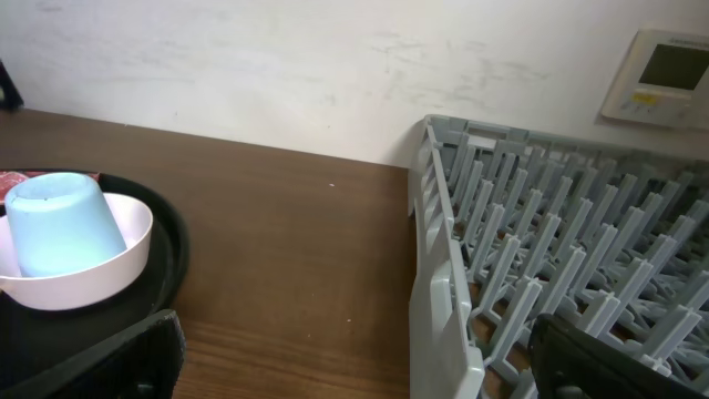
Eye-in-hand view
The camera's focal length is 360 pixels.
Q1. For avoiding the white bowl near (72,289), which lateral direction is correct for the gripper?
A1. right

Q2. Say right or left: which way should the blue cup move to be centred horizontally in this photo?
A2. right

